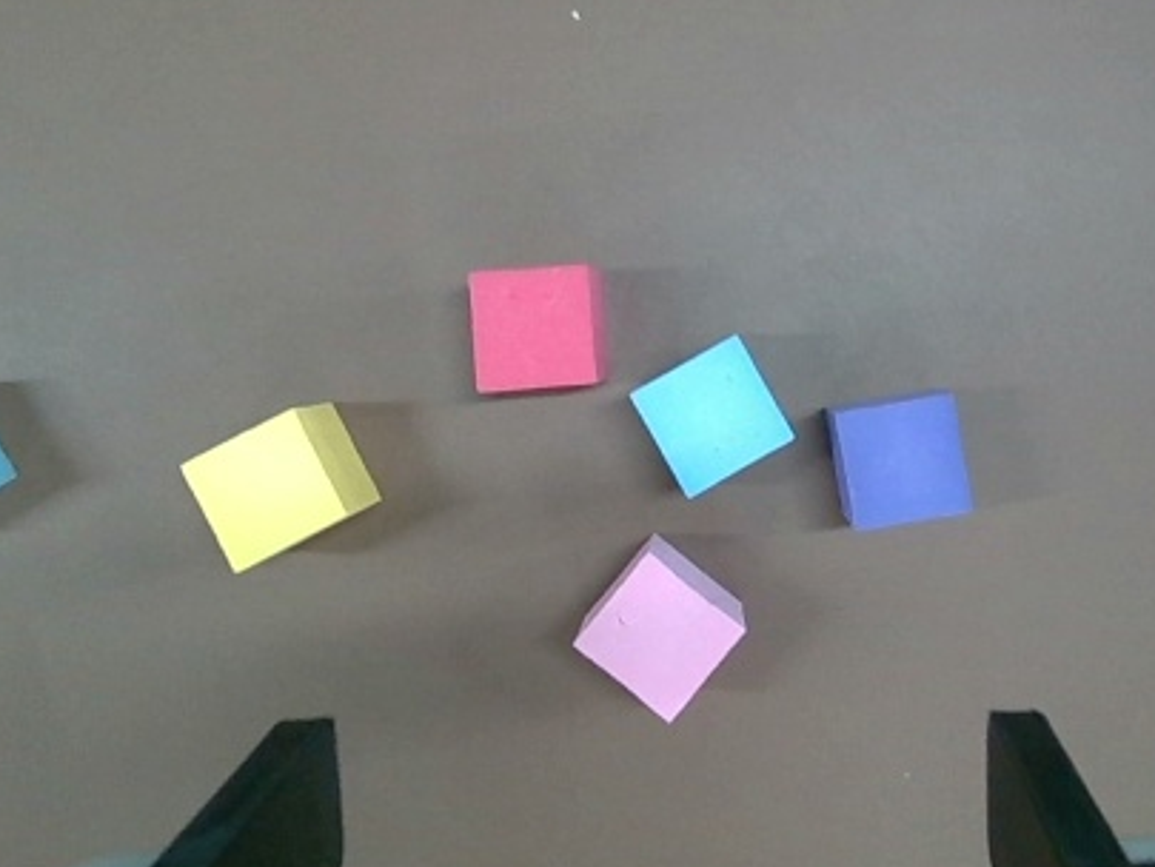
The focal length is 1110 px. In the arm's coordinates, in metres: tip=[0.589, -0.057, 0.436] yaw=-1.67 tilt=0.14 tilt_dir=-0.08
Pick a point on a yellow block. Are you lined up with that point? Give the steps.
Yellow block: pixel (289, 477)
Going straight down, the gripper lands at: (710, 476)
Error right in the picture ≈ -0.205 m
Error up in the picture ≈ 0.002 m
Picture right, in the arm's axes = (cos(yaw), sin(yaw)) = (cos(-1.67), sin(-1.67)) = (-0.099, -0.995)
Picture up, in the arm's axes = (-sin(yaw), cos(yaw)) = (0.995, -0.099)
Move = error right · picture right + error up · picture up = -0.205 · (-0.099, -0.995) + 0.002 · (0.995, -0.099) = (0.022, 0.204) m
Goal = tip + move = (0.589, -0.057) + (0.022, 0.204) = (0.611, 0.147) m
Distance to move = √(0.022² + 0.204²) = 0.205 m
Lined up (within 0.02 m)? 0.205 ≥ 0.02, so no
